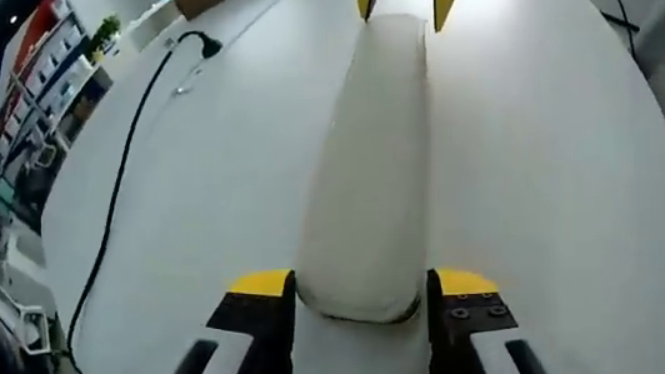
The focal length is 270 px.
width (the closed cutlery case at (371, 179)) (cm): 5.8
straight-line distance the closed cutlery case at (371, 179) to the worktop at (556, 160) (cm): 12.6
